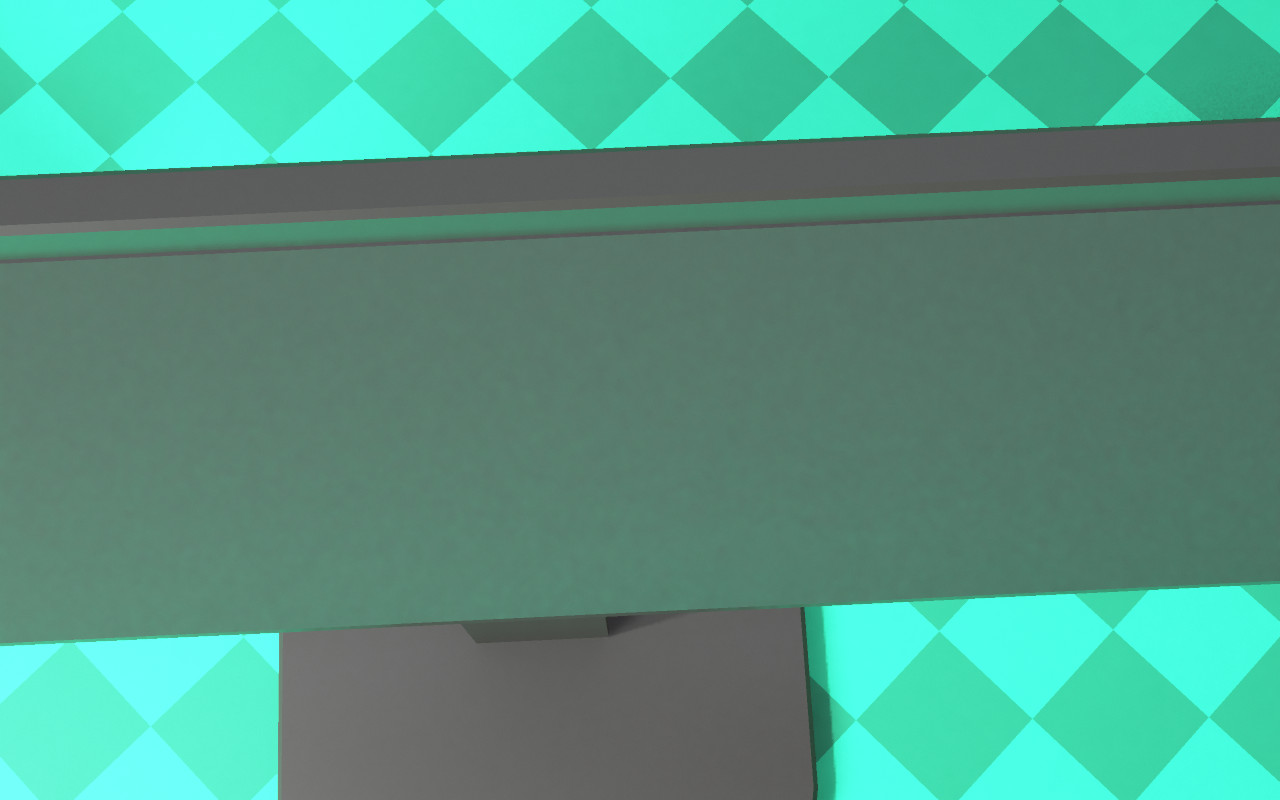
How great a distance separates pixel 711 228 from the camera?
20.9 cm

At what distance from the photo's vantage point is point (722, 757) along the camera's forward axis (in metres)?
0.67

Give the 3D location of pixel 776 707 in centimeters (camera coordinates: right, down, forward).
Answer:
(5.6, 12.6, 67.3)

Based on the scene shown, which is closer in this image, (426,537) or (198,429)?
(198,429)

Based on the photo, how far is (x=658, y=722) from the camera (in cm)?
67.1

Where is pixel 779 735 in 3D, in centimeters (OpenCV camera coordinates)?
(5.7, 13.7, 67.0)

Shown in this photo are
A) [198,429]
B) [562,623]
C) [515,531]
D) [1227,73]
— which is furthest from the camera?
[1227,73]

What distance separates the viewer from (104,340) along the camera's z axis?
0.24 meters

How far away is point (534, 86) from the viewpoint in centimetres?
75.8

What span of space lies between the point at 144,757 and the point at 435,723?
123 millimetres

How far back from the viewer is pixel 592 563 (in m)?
0.45

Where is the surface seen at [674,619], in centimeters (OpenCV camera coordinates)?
(1.4, 9.2, 68.3)

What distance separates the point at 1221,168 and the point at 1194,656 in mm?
530

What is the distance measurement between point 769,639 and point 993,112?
0.27 meters

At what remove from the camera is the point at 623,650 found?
0.68 metres

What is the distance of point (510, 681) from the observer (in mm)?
676

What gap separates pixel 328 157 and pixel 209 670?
23.6 centimetres

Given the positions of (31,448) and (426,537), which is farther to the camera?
(426,537)

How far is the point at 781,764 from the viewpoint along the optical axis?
66.7cm

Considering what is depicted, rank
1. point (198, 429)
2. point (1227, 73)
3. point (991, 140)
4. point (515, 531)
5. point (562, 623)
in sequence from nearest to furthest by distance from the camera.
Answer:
point (991, 140) < point (198, 429) < point (515, 531) < point (562, 623) < point (1227, 73)

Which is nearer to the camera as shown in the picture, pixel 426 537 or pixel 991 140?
pixel 991 140

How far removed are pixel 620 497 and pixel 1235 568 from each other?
244 millimetres
